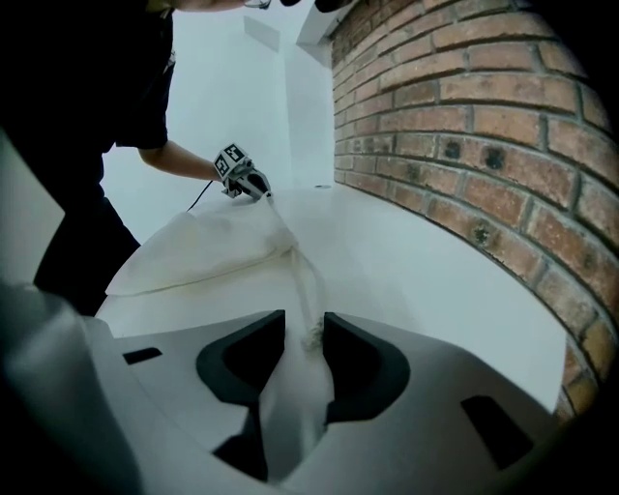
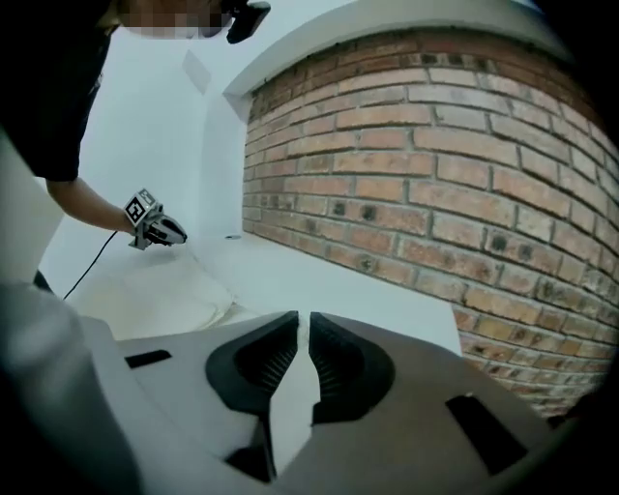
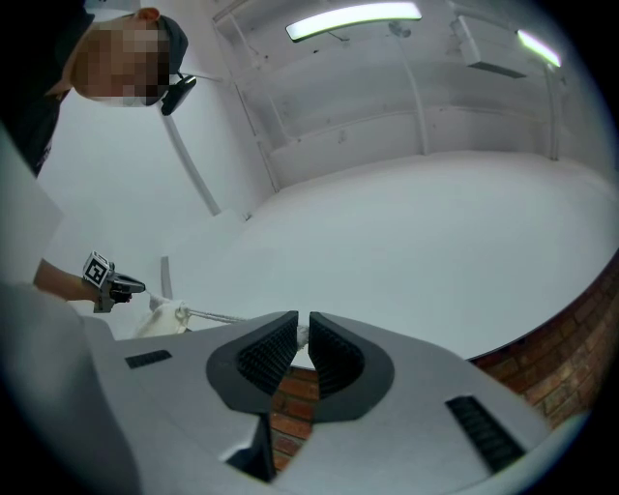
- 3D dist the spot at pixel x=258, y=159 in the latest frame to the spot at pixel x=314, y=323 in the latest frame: 70.5 inches
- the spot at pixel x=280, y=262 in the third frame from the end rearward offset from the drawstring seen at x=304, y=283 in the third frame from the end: 1.4 inches
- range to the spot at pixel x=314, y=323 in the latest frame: 3.6 inches
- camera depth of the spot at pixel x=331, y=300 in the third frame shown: 14.8 inches
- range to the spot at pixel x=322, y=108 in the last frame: 52.7 inches
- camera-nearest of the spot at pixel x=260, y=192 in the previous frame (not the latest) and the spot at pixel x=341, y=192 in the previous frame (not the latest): the spot at pixel x=341, y=192 in the previous frame (not the latest)
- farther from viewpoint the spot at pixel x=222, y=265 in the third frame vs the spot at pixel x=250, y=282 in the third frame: the spot at pixel x=222, y=265 in the third frame
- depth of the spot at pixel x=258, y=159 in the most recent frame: 58.2 inches
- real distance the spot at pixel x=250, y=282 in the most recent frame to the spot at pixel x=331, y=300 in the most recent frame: 13.5 inches
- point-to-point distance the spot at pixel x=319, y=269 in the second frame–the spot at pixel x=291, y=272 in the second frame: 3.0 inches
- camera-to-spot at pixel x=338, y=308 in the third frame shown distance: 13.8 inches
